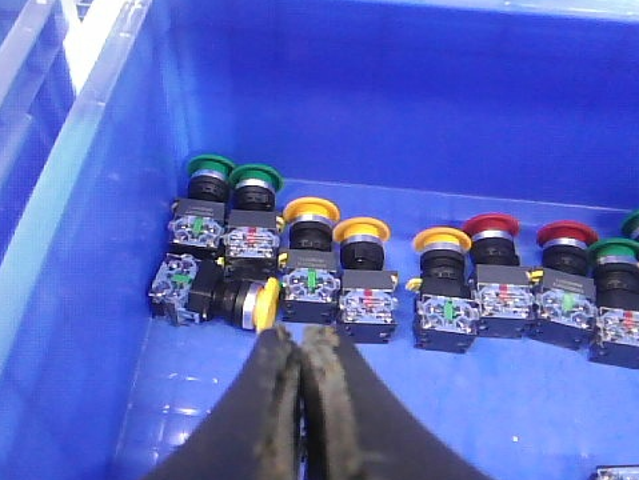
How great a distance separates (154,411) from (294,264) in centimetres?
12.0

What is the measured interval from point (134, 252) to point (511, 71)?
0.821 ft

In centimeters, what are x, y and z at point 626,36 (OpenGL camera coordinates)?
(17.6, 11.7, -38.1)

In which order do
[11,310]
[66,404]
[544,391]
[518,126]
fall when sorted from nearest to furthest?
[11,310] < [66,404] < [544,391] < [518,126]

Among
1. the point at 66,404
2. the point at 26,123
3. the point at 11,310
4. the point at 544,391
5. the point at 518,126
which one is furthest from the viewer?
the point at 518,126

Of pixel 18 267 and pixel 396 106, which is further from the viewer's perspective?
pixel 396 106

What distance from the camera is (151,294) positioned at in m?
0.39

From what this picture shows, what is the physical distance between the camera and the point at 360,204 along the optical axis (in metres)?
0.48

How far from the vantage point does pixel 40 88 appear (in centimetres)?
34.5

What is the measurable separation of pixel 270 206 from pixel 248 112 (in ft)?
0.21

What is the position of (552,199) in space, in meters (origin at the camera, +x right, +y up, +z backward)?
(0.172, 0.030, -0.491)

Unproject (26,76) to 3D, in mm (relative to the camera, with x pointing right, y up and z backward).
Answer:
(-149, 83, -328)

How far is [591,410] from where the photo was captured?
15.74 inches

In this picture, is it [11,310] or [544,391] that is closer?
[11,310]

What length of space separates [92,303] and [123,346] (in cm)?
6.1

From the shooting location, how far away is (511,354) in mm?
421

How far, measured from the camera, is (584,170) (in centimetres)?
46.6

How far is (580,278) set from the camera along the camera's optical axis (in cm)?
42.2

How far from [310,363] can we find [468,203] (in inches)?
15.82

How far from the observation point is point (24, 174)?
0.33 m

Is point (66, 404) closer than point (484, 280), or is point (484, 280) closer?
point (66, 404)

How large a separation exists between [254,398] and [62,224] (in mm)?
199

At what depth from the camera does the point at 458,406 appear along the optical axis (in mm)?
397
